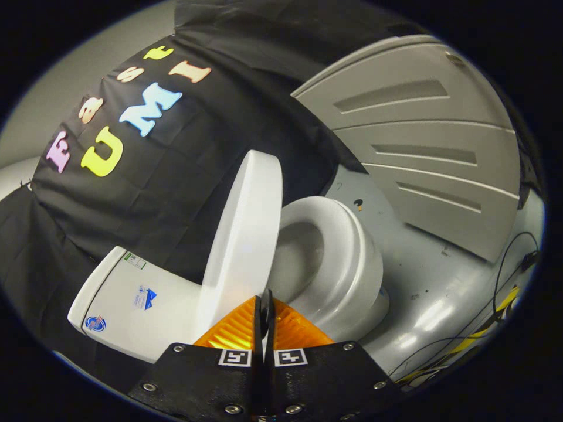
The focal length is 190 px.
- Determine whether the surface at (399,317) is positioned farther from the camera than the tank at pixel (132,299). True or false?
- True.
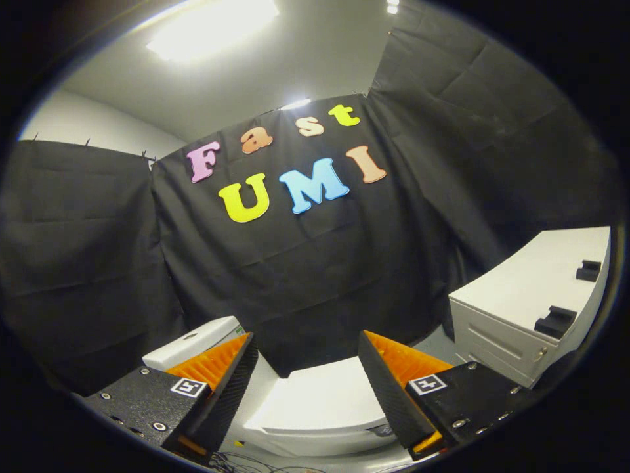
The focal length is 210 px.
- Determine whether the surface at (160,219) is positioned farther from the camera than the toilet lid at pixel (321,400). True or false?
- True.
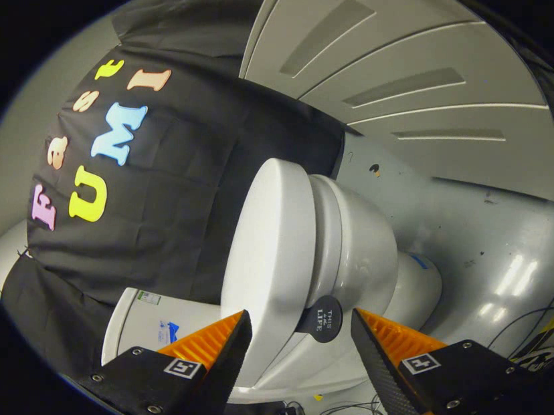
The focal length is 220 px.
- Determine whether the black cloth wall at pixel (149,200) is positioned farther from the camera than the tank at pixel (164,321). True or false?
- True.
